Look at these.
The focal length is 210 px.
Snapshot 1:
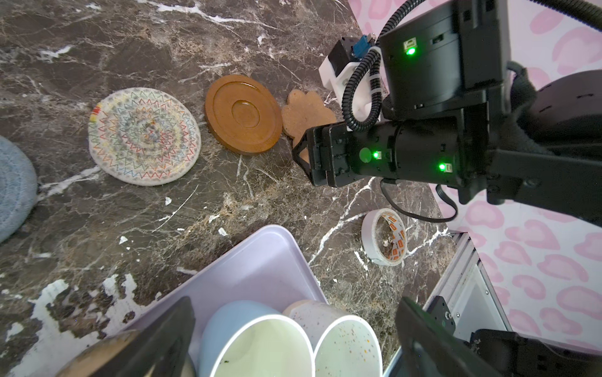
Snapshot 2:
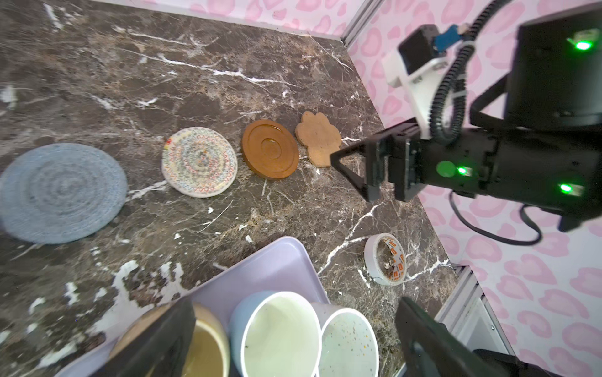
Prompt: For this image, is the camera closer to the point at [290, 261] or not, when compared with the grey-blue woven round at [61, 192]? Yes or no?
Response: no

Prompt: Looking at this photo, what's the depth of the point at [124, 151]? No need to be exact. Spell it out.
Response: twenty-eight centimetres

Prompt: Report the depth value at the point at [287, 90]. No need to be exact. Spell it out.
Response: forty-six centimetres

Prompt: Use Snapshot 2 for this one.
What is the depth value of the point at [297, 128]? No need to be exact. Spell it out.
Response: forty-three centimetres

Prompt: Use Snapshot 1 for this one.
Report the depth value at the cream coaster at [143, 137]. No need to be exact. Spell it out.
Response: twenty-three centimetres

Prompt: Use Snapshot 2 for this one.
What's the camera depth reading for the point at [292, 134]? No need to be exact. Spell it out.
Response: forty-three centimetres

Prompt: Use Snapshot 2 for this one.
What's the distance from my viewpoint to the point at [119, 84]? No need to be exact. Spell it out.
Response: thirty centimetres

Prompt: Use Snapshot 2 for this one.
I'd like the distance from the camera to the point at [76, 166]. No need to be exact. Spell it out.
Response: twenty-four centimetres

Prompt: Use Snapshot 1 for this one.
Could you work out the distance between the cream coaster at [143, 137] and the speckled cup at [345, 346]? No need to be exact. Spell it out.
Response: thirty-two centimetres

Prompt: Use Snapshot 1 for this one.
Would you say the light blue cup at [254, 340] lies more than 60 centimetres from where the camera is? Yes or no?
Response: no

